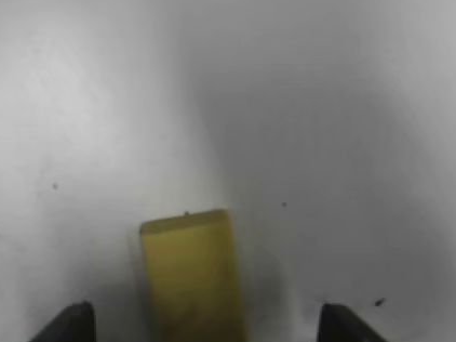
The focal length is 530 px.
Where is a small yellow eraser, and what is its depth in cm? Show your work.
Location: (191, 280)
Edges: (148, 290), (240, 277)
Size in the image = sqrt((240 - 148)^2 + (290 - 277)^2) = 93 px
True size ≈ 2.4 cm
Depth = focal length * true size / size in the image = 530 * 2.4 / 93 = 13.7 cm
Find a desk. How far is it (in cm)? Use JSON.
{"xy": [388, 122], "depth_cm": 13.9}
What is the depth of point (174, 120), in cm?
13.6
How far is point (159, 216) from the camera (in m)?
0.14
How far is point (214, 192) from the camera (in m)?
0.14
